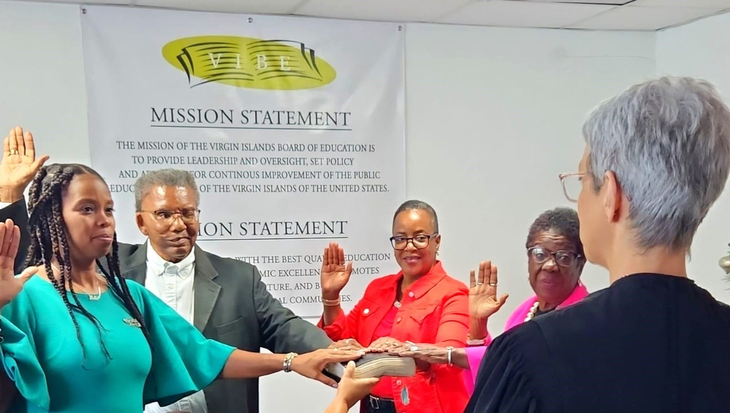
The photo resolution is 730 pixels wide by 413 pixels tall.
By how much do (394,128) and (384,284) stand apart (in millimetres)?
1204

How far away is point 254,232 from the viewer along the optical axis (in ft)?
11.9

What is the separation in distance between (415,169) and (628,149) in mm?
2903

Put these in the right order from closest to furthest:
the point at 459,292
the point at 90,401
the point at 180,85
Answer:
the point at 90,401
the point at 459,292
the point at 180,85

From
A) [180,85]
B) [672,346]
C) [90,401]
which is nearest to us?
[672,346]

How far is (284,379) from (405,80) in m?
1.93

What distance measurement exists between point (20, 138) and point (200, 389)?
1057 mm

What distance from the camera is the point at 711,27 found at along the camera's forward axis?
387cm

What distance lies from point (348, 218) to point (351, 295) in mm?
464

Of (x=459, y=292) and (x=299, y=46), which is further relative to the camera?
(x=299, y=46)

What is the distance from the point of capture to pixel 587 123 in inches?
42.6

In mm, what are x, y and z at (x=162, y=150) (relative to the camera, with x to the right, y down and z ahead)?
(-1117, -309, 3471)

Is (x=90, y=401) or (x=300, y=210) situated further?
(x=300, y=210)

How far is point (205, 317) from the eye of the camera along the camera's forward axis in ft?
8.16

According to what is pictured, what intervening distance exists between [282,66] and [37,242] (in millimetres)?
2131

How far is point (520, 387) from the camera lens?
931 mm

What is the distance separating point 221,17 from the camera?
11.6ft

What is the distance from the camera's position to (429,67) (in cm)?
389

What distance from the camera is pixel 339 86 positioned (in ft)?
12.3

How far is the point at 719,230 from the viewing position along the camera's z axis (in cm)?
385

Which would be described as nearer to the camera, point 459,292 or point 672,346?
point 672,346

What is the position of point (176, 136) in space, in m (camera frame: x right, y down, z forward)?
(-1.04, -0.39, 3.49)

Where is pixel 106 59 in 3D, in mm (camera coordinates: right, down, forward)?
(-1370, -777, 3334)
